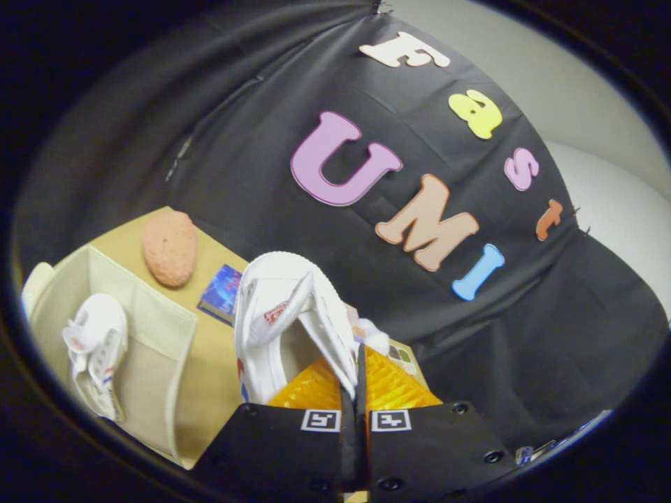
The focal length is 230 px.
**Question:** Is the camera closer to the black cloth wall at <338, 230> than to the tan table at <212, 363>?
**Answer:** No

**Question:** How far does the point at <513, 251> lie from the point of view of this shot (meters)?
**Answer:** Approximately 0.843 meters

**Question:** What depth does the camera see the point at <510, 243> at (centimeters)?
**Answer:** Approximately 82.6 centimeters

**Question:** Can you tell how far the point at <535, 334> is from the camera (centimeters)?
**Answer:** Approximately 71.4 centimeters

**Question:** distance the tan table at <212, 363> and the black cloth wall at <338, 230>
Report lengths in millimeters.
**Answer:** Approximately 589 millimeters

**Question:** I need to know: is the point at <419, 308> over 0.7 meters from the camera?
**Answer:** Yes

